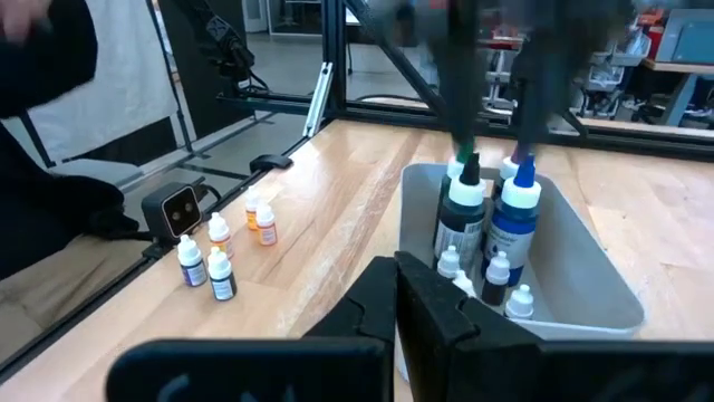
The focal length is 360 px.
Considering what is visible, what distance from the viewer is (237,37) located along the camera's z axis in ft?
2.388

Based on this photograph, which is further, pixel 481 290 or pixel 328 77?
pixel 328 77

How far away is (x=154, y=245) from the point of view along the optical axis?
1.193ft

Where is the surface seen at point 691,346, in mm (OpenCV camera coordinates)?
(32, 14, 35)

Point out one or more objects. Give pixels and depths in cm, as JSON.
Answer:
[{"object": "bin", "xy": [580, 251], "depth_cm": 25.8}]

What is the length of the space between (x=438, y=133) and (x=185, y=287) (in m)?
0.492

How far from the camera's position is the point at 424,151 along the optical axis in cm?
58.4

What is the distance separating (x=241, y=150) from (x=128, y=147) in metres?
0.716

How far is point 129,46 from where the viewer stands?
6.965 ft

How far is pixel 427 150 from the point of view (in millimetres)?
588

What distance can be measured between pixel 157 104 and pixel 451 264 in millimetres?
2588

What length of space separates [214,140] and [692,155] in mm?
2771

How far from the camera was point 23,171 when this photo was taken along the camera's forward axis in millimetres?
569

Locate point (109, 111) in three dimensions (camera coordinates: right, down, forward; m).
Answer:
(-1.438, -0.533, 2.062)

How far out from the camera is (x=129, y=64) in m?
2.136

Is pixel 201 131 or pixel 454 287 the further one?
pixel 201 131

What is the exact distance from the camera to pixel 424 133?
2.143ft

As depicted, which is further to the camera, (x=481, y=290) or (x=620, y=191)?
(x=620, y=191)
